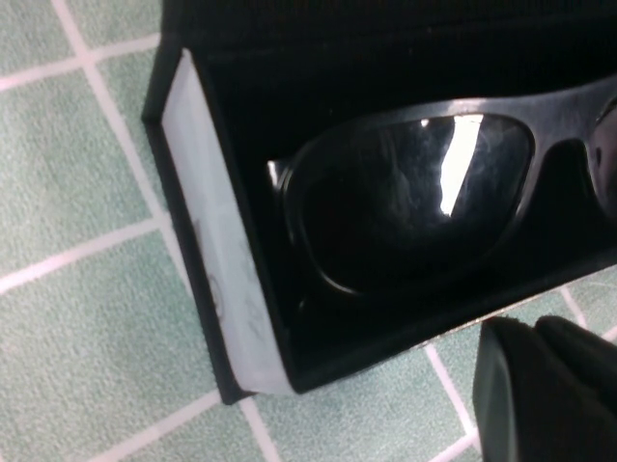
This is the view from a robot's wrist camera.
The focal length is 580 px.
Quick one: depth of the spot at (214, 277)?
12.0 cm
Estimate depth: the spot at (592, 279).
17.2 cm
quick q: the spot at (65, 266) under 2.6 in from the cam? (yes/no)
no
